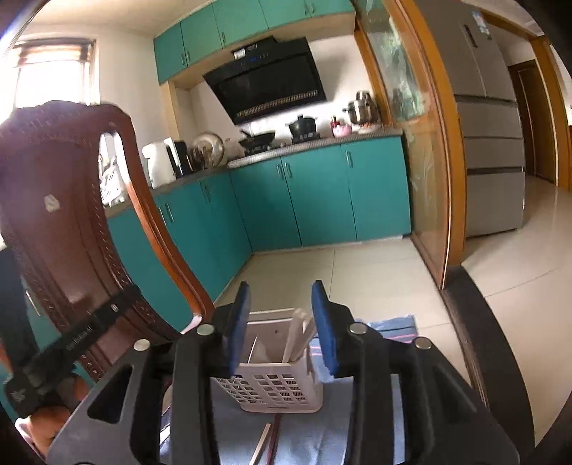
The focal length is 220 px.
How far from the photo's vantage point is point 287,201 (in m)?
1.553

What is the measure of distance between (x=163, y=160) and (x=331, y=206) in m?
1.110

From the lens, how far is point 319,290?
10.8 centimetres

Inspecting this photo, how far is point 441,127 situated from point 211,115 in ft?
6.268

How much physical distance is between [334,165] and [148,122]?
148.7cm

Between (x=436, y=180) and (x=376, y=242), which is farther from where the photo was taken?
(x=376, y=242)

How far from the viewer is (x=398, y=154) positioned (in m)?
1.231

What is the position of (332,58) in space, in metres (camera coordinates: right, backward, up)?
(0.422, -1.426, 1.500)

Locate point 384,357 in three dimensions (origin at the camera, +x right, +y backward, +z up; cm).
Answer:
(3.4, -6.1, -4.2)

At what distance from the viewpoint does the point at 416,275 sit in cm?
104.7

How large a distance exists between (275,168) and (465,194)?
1.188 meters

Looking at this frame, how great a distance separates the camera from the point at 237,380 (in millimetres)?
234

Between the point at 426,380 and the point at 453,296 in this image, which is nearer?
the point at 426,380

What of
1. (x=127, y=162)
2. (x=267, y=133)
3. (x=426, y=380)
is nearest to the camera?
(x=426, y=380)

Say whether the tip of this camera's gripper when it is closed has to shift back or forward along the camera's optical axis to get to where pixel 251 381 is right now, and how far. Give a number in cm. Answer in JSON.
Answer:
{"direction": "forward", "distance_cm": 10.1}

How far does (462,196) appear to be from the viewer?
75.7 cm

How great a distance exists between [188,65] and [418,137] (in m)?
1.817

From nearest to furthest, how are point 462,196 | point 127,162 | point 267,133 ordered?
point 127,162 → point 462,196 → point 267,133

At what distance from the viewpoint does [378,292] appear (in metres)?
1.034

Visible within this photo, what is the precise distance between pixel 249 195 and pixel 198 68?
127.9cm

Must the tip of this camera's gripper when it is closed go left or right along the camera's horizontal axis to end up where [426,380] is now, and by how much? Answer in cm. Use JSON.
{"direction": "right", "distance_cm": 4.5}

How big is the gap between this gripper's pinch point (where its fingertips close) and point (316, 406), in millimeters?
251

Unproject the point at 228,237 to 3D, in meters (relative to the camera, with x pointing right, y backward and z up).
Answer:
(-0.376, -1.490, -0.029)

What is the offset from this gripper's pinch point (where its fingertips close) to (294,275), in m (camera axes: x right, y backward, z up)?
(0.066, -1.285, -0.239)

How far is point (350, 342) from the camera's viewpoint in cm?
7.2

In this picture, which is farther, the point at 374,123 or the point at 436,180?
the point at 374,123

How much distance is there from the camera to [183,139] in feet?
5.484
